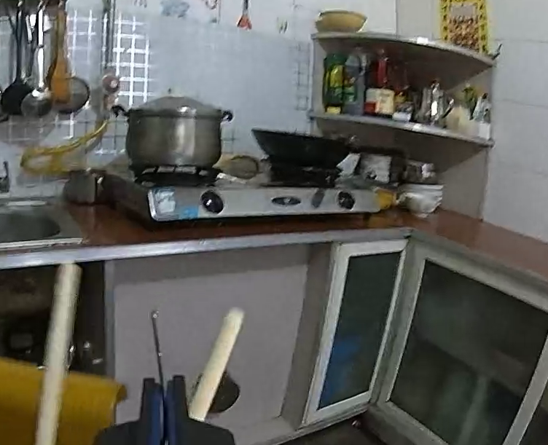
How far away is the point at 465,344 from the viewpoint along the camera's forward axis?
119.8cm

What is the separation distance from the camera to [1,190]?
1.02 m

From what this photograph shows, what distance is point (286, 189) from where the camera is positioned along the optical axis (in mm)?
1115

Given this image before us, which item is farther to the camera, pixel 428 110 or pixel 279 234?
pixel 428 110

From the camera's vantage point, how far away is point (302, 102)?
5.690ft

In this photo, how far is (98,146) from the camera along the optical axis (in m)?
1.27

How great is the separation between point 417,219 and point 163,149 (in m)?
0.89

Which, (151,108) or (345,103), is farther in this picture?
(345,103)

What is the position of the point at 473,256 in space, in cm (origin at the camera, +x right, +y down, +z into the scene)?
(55.6, 7.7, 114.9)

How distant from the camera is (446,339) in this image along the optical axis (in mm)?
1255

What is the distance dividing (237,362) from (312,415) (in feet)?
1.15

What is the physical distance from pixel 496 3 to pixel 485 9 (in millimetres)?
62

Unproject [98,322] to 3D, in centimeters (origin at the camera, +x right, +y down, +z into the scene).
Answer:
(-36.7, 20.9, 87.5)

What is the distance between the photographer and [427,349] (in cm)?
130.8

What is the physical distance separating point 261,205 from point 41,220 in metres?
0.53

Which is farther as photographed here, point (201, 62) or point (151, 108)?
point (201, 62)

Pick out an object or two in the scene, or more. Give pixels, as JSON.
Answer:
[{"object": "thin metal fork handle", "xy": [157, 341]}]

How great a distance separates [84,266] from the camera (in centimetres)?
86.0
